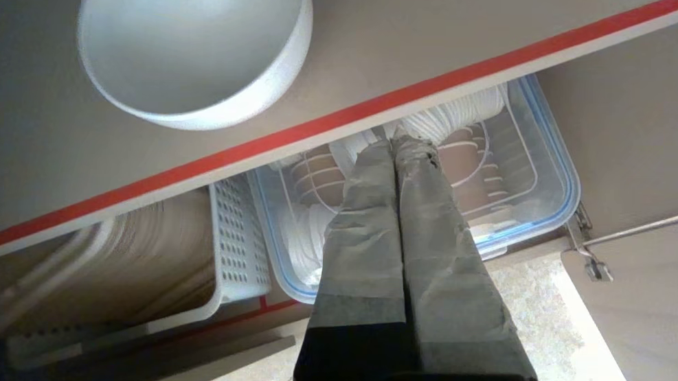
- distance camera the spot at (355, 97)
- That's 0.247m.
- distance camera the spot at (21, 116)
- That's 0.287m.
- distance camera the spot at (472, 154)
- That's 0.477m.
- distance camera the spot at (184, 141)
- That's 0.263m.
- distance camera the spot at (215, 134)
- That's 0.260m.
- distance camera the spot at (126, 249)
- That's 0.413m.
